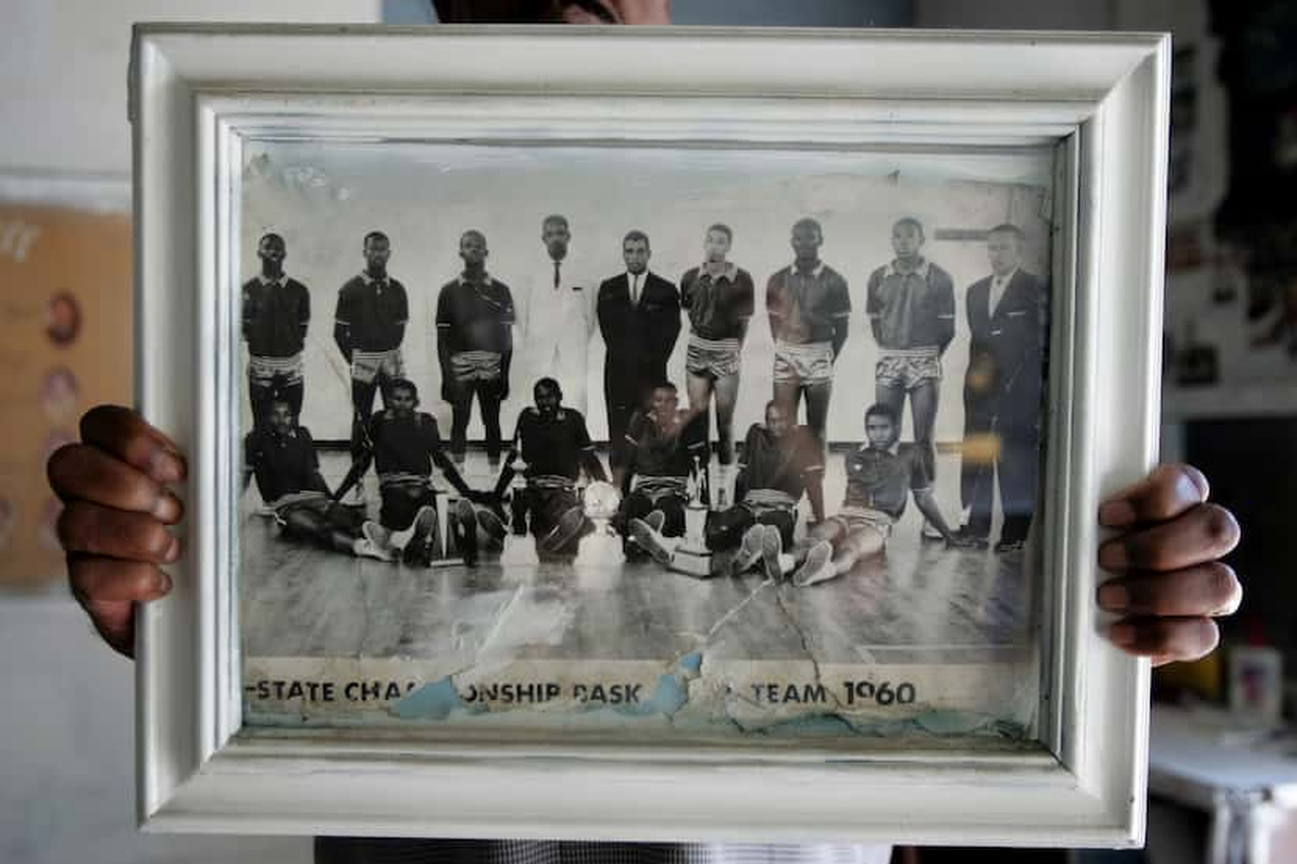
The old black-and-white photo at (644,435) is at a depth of 54.1 cm.
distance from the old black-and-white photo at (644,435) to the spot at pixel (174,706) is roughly 19.6 cm
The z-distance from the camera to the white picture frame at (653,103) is 52.8 cm.
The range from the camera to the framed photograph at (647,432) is 54.1 cm.
